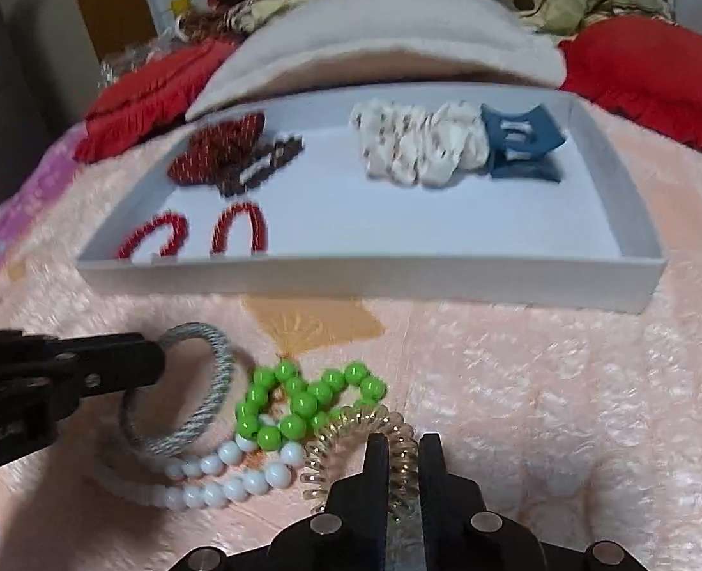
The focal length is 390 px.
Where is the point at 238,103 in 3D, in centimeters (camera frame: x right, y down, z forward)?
(-13.8, -22.2, 42.8)

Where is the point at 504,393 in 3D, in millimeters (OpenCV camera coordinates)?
(58, 40, 136)

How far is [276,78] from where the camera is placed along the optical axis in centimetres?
38.9

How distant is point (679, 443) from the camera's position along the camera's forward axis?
0.333 ft

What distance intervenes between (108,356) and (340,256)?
10.0cm

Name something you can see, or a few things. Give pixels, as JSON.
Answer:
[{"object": "gold spiral coil hair tie", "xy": [356, 455]}]

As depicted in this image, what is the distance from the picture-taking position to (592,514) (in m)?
0.096

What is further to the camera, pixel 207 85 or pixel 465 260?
pixel 207 85

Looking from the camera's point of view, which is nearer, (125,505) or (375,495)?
(375,495)

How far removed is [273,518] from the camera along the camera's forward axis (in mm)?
120

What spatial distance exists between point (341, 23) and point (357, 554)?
1.454 feet

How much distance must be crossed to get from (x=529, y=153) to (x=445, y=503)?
0.206 meters

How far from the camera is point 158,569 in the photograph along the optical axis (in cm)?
11.0

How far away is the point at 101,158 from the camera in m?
0.476

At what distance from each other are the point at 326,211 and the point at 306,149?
0.329 ft

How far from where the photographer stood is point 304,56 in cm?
36.9

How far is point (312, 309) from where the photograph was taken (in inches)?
7.26

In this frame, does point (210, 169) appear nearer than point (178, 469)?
No
